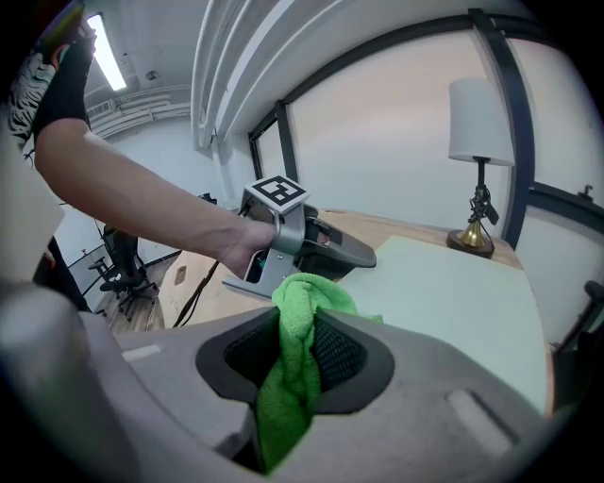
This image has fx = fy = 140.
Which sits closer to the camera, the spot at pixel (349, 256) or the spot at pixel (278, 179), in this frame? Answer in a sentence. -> I'd say the spot at pixel (349, 256).
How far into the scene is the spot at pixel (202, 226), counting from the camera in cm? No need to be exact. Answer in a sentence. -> Its depth is about 13 centimeters.
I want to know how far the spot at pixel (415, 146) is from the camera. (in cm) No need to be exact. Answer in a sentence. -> Its depth is about 56 centimeters.
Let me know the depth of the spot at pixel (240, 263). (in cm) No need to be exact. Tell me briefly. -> 15 centimeters from the camera.
